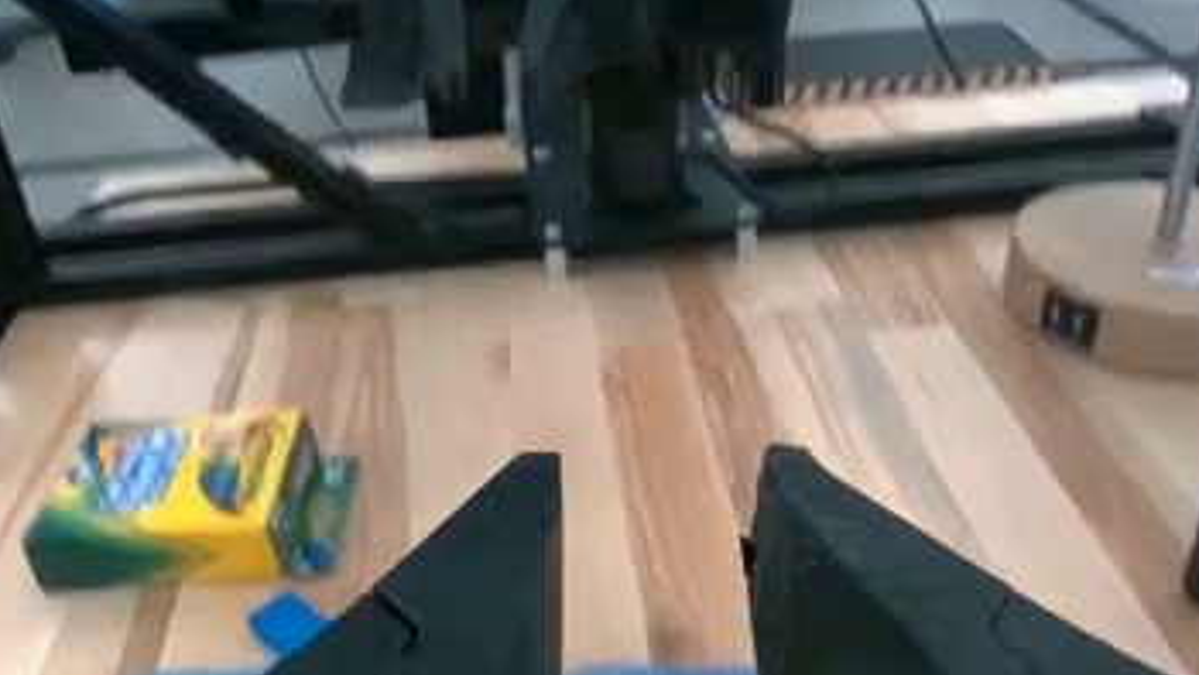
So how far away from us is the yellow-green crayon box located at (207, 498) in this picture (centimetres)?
43.5 centimetres.
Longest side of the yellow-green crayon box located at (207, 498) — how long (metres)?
0.122 metres.
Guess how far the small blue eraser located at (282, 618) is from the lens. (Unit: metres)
0.416 metres.
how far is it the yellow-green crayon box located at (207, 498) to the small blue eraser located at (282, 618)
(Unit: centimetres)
5.7 centimetres.
